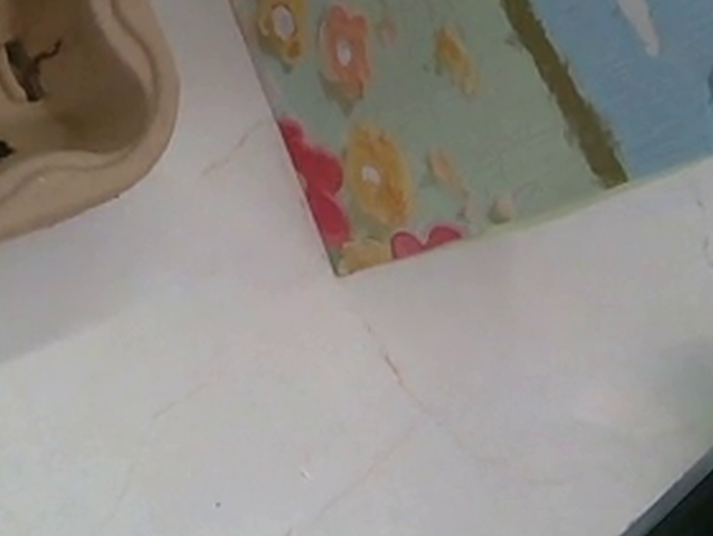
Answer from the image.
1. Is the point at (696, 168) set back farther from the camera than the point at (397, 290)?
Yes.
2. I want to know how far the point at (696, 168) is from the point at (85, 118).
About 38.1 centimeters.
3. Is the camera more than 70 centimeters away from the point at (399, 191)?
No.
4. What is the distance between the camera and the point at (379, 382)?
About 40.3 centimeters.
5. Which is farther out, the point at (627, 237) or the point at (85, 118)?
The point at (627, 237).
